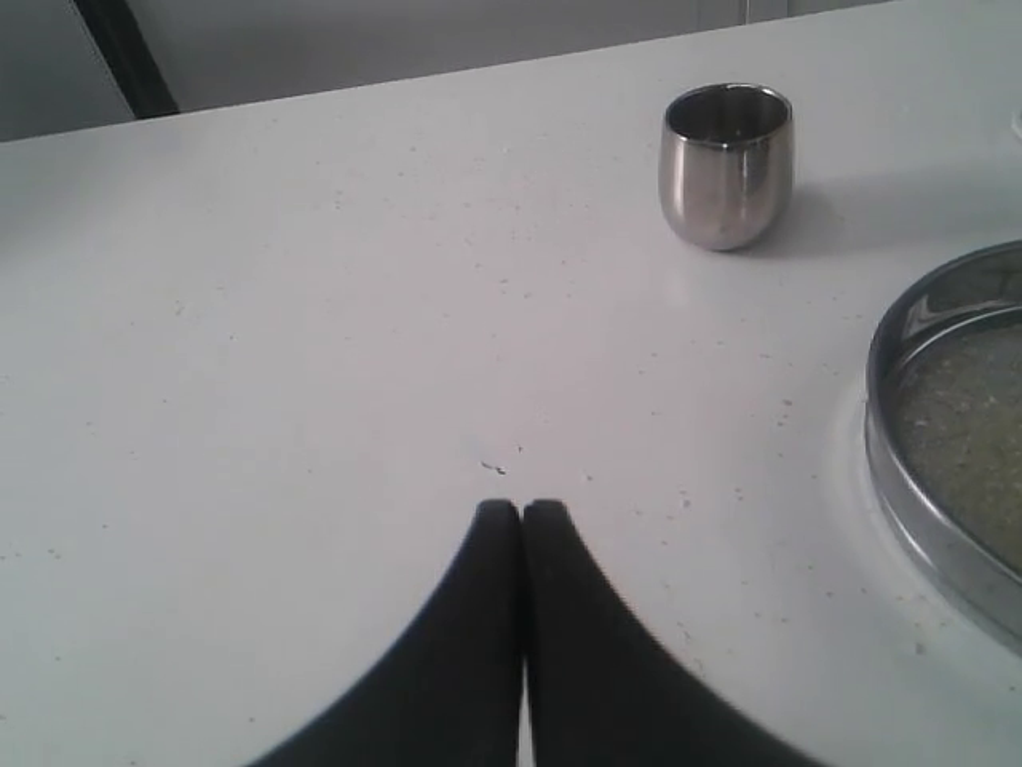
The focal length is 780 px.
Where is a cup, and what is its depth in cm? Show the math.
Location: (727, 163)
Edge pixels: (726, 83), (726, 251)
Size in the image = 251 - 83 = 168 px
Physical size ≈ 9.9 cm
Depth = focal length * physical size / size in the image = 780 * 9.9 / 168 = 46.0 cm
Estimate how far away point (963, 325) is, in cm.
38.0
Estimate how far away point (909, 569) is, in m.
0.303
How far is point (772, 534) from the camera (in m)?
0.322
